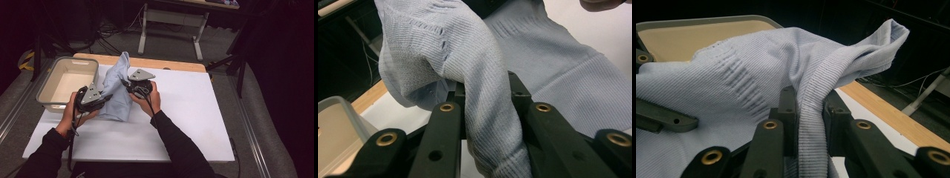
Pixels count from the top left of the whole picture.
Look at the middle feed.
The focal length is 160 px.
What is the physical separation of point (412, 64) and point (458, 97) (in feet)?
0.13

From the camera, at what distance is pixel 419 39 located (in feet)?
0.29

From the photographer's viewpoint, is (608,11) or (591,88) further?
(608,11)

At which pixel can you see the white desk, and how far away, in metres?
(607, 33), 0.277 metres

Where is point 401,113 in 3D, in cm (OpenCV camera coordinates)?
(-13.7, 4.4, 29.7)

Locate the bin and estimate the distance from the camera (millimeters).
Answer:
[340,122], 249 millimeters

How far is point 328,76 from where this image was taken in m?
1.33

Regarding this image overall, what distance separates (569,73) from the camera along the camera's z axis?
122mm

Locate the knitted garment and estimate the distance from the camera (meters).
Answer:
(484, 93), 0.075 meters

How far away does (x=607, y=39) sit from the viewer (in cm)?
26.8

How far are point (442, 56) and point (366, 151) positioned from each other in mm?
54

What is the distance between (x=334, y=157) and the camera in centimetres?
26.0

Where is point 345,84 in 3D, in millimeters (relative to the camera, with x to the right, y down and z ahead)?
(-1161, -38, 1431)

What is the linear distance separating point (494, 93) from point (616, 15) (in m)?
0.37

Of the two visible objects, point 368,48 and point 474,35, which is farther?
point 368,48

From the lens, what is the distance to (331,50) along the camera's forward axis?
4.062ft

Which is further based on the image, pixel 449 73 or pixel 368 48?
pixel 368 48

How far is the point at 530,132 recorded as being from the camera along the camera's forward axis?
7.0 cm

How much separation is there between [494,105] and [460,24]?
1.84 inches

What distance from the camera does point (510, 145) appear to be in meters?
0.07
